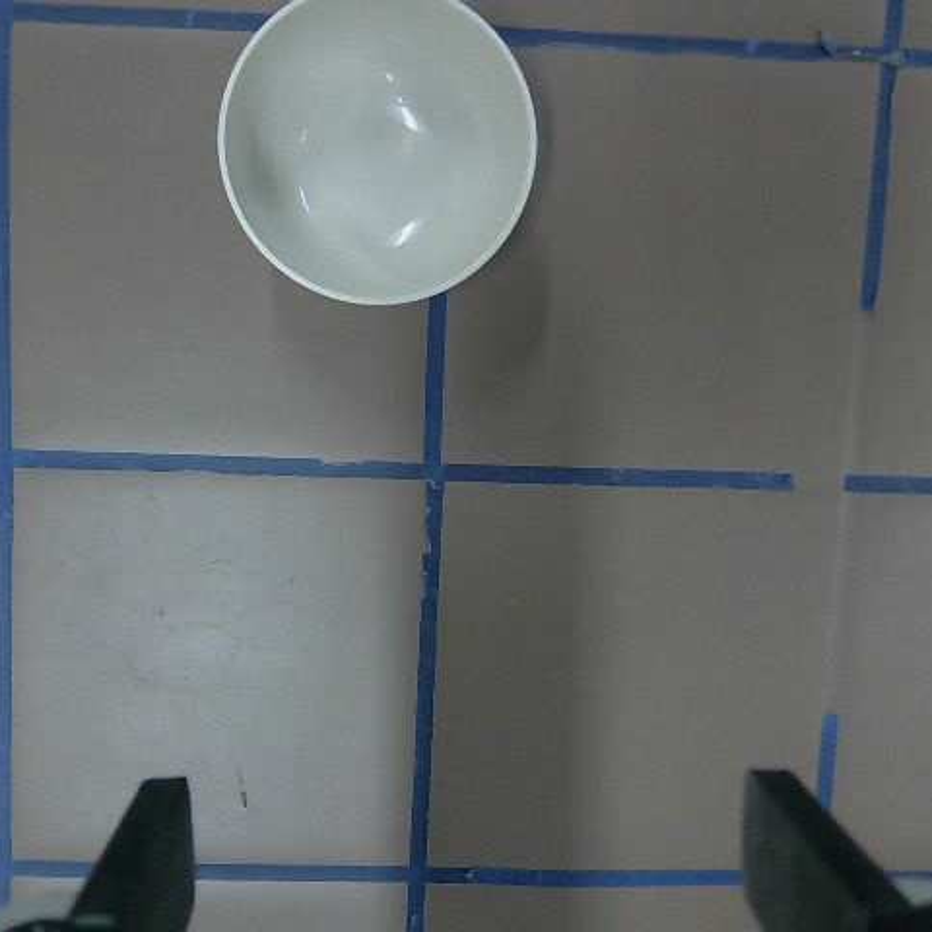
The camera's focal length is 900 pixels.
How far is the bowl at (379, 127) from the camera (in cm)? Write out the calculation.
Real span ~ 15.6 cm
Opposite edges: (220, 152), (534, 152)
Span in the image = 534 - 220 = 314 px
Distance from the camera = focal length * real span / span in the image = 900 * 15.6 / 314 = 44.7 cm
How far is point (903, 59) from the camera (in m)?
0.494
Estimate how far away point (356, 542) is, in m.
0.510
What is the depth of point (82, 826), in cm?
52.0
